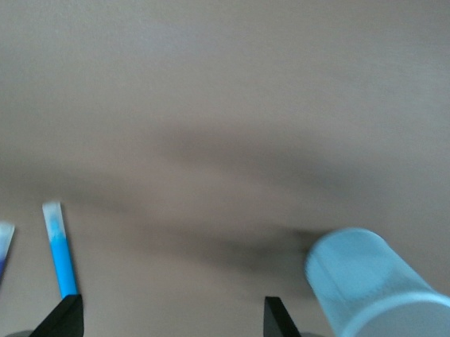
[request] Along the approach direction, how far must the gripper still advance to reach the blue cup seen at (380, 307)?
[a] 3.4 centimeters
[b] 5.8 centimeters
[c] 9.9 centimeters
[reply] [a]
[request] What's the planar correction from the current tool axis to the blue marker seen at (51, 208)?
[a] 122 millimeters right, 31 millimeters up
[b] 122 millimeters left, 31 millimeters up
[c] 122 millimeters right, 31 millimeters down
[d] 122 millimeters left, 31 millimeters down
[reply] [b]
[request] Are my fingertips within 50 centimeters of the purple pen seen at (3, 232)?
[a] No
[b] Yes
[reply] [b]
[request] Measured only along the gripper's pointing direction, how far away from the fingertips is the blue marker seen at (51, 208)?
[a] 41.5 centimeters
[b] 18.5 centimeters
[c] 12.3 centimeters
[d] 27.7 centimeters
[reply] [c]
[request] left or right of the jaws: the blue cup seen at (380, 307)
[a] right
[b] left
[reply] [a]
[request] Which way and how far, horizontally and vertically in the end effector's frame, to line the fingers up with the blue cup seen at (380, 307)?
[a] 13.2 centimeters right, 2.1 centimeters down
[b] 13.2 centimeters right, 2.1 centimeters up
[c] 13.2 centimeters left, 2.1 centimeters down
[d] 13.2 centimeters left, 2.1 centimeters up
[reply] [a]
